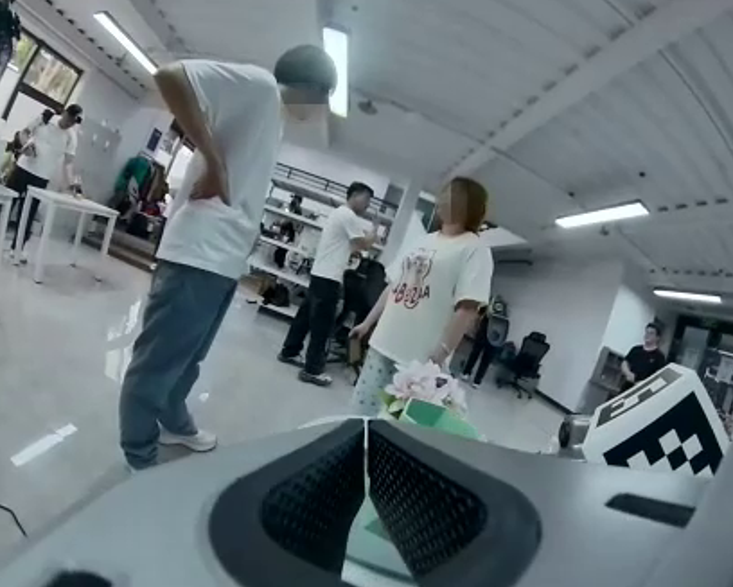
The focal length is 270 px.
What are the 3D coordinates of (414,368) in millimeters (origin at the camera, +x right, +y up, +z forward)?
(97, -155, 540)

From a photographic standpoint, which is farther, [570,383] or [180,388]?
[570,383]

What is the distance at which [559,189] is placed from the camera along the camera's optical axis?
2.793 meters

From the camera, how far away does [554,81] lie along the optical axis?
4.903 ft

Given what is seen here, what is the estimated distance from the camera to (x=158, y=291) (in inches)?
25.17

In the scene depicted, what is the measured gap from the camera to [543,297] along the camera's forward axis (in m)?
4.676

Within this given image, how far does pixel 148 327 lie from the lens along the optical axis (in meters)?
0.646

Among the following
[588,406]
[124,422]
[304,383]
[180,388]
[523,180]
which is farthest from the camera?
[588,406]

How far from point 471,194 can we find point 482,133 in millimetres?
2068

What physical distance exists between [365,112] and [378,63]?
1.562 ft

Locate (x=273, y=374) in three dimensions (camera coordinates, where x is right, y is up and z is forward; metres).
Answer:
(-0.721, -0.636, 2.015)

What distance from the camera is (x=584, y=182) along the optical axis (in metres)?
2.475

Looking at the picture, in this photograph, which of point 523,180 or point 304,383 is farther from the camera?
point 523,180

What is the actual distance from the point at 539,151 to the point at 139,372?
3505mm

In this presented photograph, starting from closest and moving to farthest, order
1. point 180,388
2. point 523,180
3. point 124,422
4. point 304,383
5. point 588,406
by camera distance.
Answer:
point 124,422, point 180,388, point 304,383, point 523,180, point 588,406

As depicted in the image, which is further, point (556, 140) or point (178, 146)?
point (178, 146)

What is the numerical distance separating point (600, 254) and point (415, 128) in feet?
12.358

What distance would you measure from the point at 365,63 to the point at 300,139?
85.32 inches

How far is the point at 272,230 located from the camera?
3.604 m

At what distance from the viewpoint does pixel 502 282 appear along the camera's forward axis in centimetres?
559.3

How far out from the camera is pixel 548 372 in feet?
13.843

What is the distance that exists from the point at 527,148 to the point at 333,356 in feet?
9.793

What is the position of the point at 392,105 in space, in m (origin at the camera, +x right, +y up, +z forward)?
(0.276, 1.954, 2.461)
